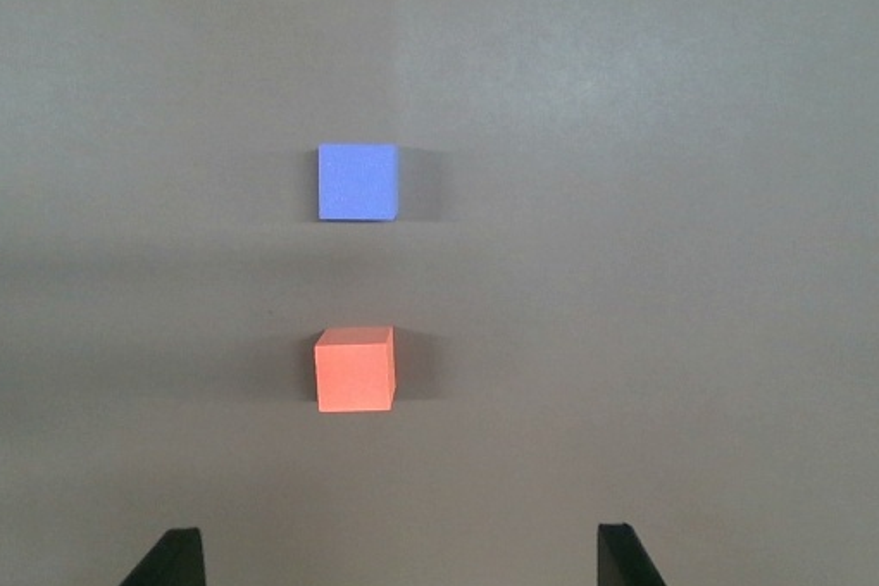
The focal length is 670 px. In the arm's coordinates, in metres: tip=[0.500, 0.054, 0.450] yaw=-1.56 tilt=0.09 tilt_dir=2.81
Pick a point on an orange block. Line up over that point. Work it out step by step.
Orange block: at (355, 359)
Where the gripper would land: (443, 260)
Offset right in the picture ~ -0.074 m
Offset up in the picture ~ -0.074 m
Picture right, in the arm's axes = (cos(yaw), sin(yaw)) = (cos(-1.56), sin(-1.56)) = (0.011, -1.000)
Picture up, in the arm's axes = (-sin(yaw), cos(yaw)) = (1.000, 0.011)
Move = offset right * picture right + offset up * picture up = -0.074 * (0.011, -1.000) + (-0.074) * (1.000, 0.011) = (-0.075, 0.073) m
New position = tip + move = (0.500, 0.054) + (-0.075, 0.073) = (0.425, 0.127) m
Distance to move = sqrt((-0.075)**2 + 0.073**2) = 0.105 m
Lined up already (within 0.02 m)? 0.105 >= 0.02, so no
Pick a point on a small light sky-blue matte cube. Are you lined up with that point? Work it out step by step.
Small light sky-blue matte cube: at (359, 174)
Where the gripper would land: (443, 260)
Offset right in the picture ~ -0.064 m
Offset up in the picture ~ 0.080 m
Picture right, in the arm's axes = (cos(yaw), sin(yaw)) = (cos(-1.56), sin(-1.56)) = (0.011, -1.000)
Picture up, in the arm's axes = (-sin(yaw), cos(yaw)) = (1.000, 0.011)
Move = offset right * picture right + offset up * picture up = -0.064 * (0.011, -1.000) + 0.080 * (1.000, 0.011) = (0.079, 0.065) m
New position = tip + move = (0.500, 0.054) + (0.079, 0.065) = (0.579, 0.119) m
Distance to move = sqrt(0.079**2 + 0.065**2) = 0.102 m
Lined up (within 0.02 m)? 0.102 >= 0.02, so no
